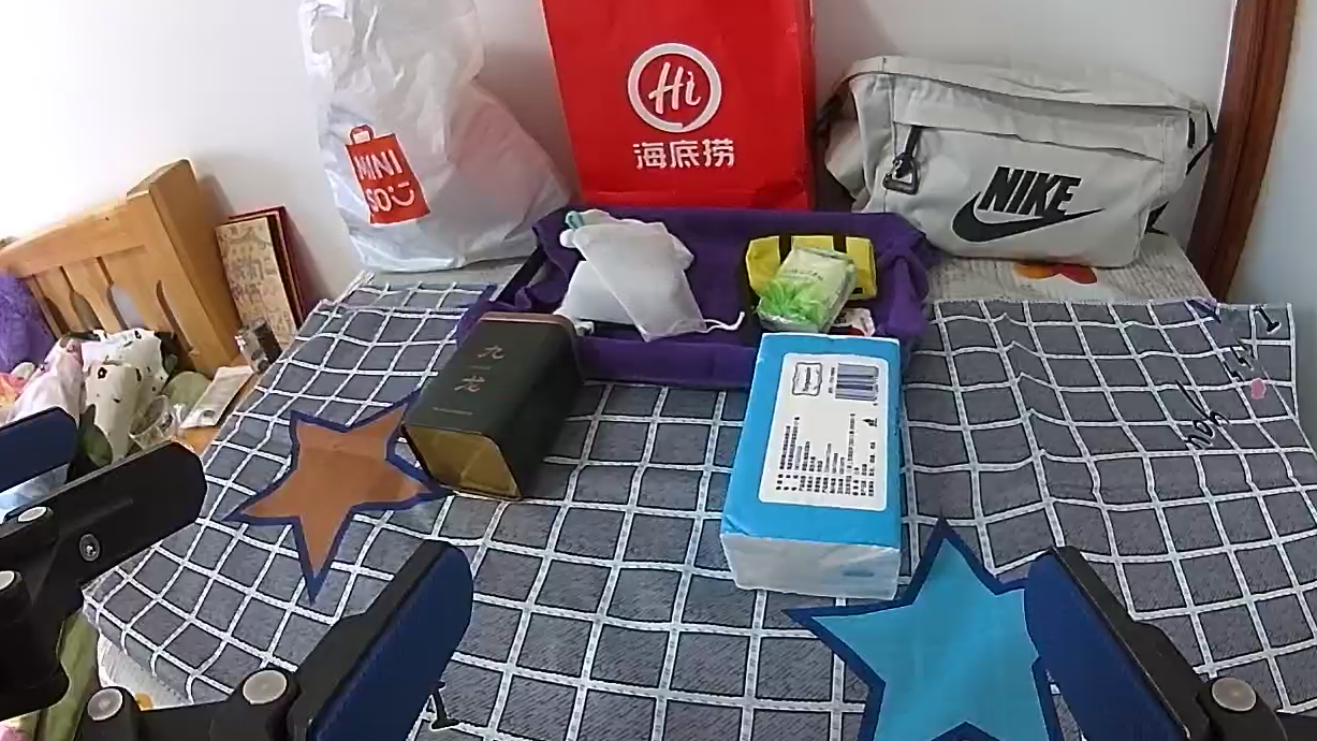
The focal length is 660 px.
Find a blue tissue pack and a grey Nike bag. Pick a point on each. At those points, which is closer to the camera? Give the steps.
Blue tissue pack: at (817, 479), depth ≈ 33.5 cm
Grey Nike bag: at (1001, 163), depth ≈ 53.6 cm
Comparison: 33.5 < 53.6
Closer to the camera: blue tissue pack
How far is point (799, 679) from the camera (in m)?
0.304
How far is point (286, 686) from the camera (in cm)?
6.2
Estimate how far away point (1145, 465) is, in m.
0.381
